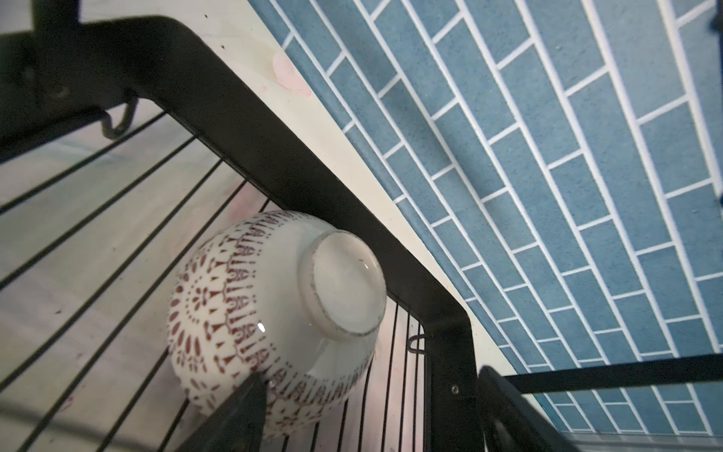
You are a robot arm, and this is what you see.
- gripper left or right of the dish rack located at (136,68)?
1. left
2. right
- 2.
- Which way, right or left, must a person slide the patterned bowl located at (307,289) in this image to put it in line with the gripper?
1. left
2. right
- 2.
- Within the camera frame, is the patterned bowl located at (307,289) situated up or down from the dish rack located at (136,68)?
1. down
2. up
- 1.
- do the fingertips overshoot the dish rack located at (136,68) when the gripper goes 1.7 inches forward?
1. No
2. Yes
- 1.
